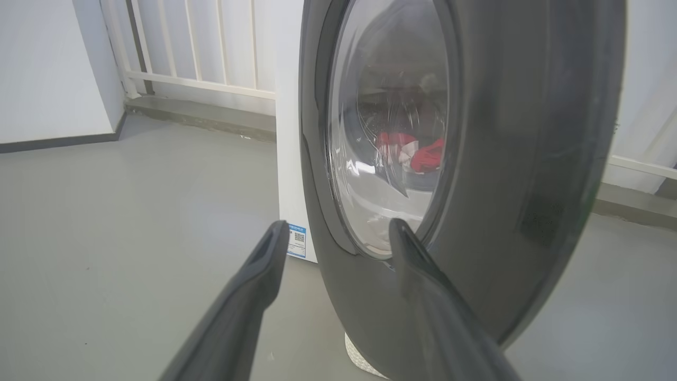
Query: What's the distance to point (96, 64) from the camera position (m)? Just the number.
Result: 1.23
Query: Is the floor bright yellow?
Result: No, the floor is grey.
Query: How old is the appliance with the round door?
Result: I can't tell its age from a photo.
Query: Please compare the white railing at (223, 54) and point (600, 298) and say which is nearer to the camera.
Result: point (600, 298)
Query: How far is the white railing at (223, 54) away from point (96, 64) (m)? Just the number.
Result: 0.64
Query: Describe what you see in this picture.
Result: A front-loading washing machine stands with its dark-framed, see-through door swung open, and red and white fabric shows through the door. Two dark gripper fingers reach in from the bottom of the view. Behind are white railings and a white wall.
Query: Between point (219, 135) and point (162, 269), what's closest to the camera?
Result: point (162, 269)
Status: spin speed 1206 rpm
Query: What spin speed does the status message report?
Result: 1206 rpm
